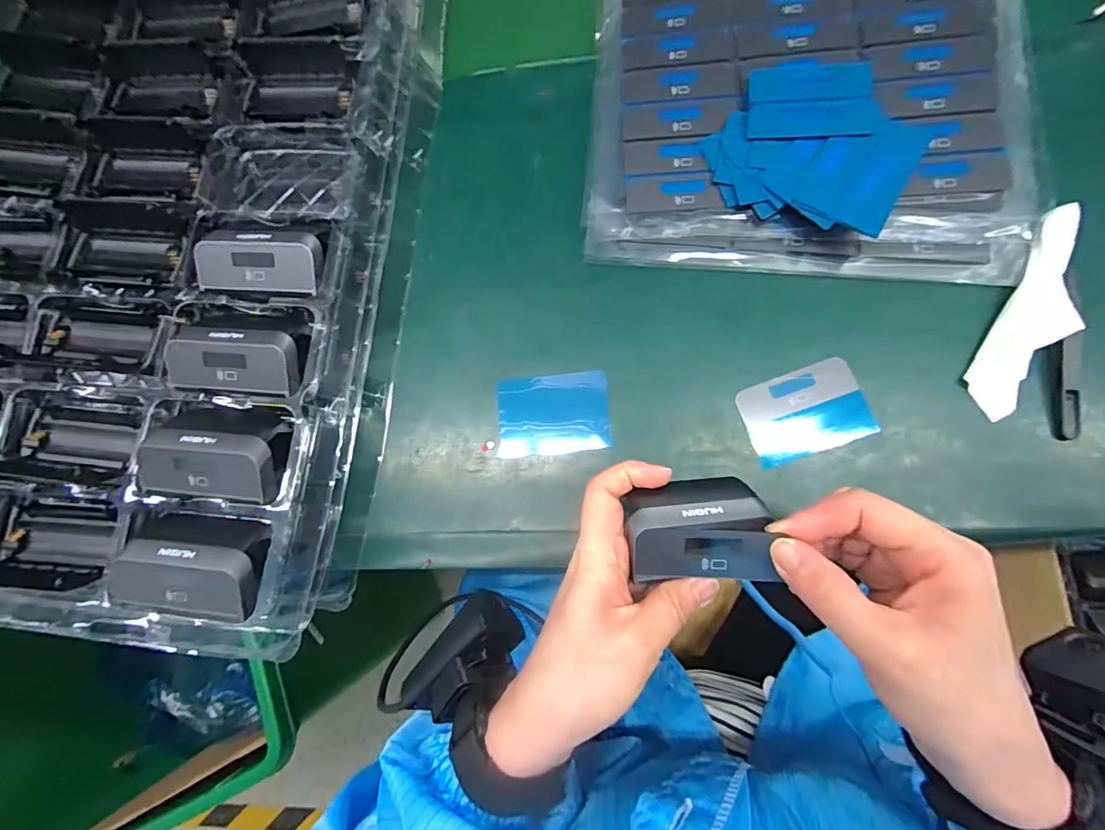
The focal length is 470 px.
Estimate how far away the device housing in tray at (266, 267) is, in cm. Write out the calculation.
Opposite edges: (192, 258), (322, 264)
Real size ≈ 7.7 cm
Size in the image = √((322 - 192)² + (264 - 258)²) = 130 px
Depth = focal length · real size / size in the image = 470 · 7.7 / 130 = 27.8 cm
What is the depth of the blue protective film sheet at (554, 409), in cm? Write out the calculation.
Opposite edges: (498, 416), (609, 416)
Real size ≈ 7.2 cm
Size in the image = 609 - 498 = 111 px
Depth = focal length · real size / size in the image = 470 · 7.2 / 111 = 30.5 cm
